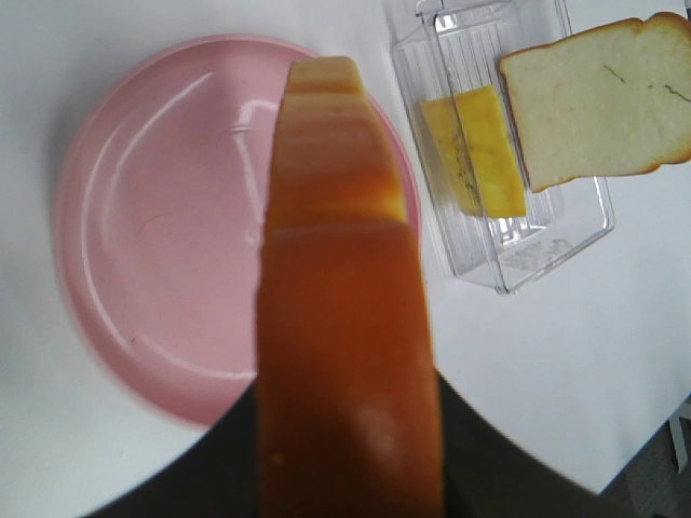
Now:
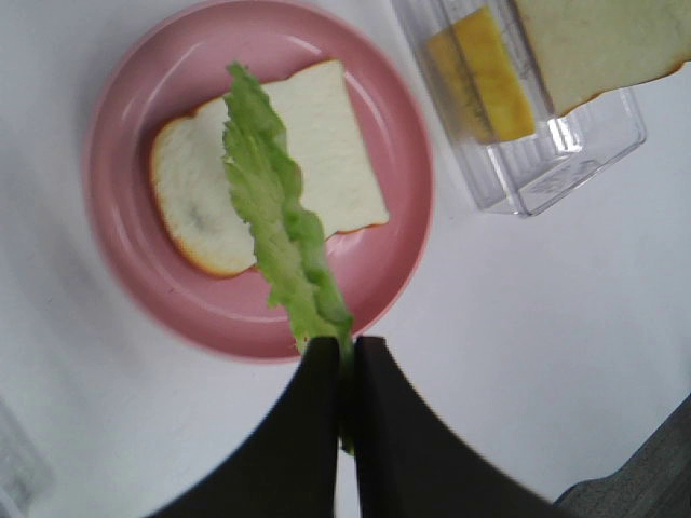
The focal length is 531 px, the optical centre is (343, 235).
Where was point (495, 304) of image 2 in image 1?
[458, 372]
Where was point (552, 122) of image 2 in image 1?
[526, 196]
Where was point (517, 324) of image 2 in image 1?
[477, 393]
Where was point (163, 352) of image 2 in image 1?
[116, 407]
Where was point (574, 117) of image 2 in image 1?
[548, 193]
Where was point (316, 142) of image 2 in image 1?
hidden
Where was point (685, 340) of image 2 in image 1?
[622, 416]
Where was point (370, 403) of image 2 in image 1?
on the gripper
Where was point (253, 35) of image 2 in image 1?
[257, 77]
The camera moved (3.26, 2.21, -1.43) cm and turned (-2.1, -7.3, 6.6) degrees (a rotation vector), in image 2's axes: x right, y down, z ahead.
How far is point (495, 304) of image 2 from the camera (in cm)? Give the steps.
Match in image 1: (458, 372)
Lens distortion: small
Without the rotation = (458, 372) rotated by (2.1, 7.3, -6.6) degrees = (544, 338)
Shift in x = 544 - 495 = 49 px
Pixels from centre = 544 - 343 = 201 px
Depth = (focal length * move right - pixels from centre * move ahead) / shift = (531 * 3.26 - 201 * (-1.43)) / 49 = (1731.06 - (-287.43)) / 49 = 2018.49 / 49 = 41.2 cm
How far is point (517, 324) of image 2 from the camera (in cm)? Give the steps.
Match in image 1: (477, 393)
Lens distortion: small
Without the rotation = (477, 393) rotated by (2.1, 7.3, -6.6) degrees = (567, 358)
Shift in x = 567 - 517 = 50 px
Pixels from centre = 567 - 343 = 224 px
Depth = (focal length * move right - pixels from centre * move ahead) / shift = (531 * 3.26 - 224 * (-1.43)) / 50 = (1731.06 - (-320.32)) / 50 = 2051.38 / 50 = 41.0 cm
